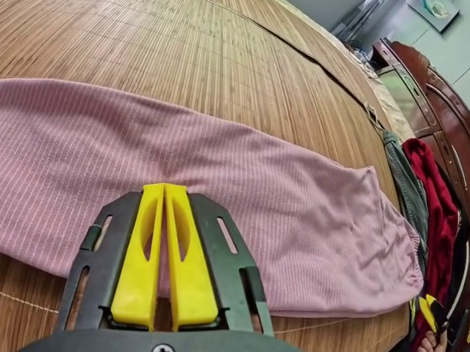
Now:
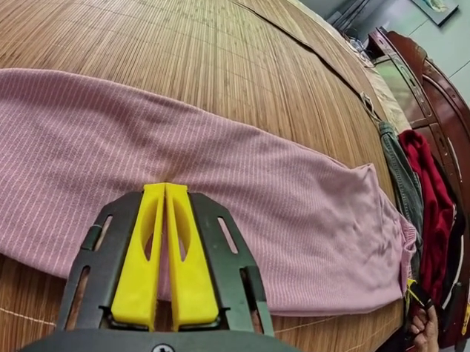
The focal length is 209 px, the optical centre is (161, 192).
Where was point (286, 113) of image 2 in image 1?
[289, 120]
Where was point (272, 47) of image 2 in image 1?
[276, 57]
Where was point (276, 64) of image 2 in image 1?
[280, 74]
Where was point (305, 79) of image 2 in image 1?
[308, 88]
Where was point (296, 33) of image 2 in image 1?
[299, 45]
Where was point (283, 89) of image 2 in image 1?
[286, 97]
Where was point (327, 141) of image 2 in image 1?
[330, 149]
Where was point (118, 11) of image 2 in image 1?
[130, 22]
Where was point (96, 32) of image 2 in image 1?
[108, 41]
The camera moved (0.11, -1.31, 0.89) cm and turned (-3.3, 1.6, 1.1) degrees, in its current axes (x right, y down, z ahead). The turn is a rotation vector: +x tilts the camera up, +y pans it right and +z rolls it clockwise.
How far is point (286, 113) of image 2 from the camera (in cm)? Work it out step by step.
Match in image 1: (289, 120)
Lens distortion: too large to triangulate
Depth ≈ 29.4 cm
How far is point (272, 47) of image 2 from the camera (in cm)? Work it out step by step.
Match in image 1: (276, 57)
Lens distortion: too large to triangulate
Depth ≈ 36.4 cm
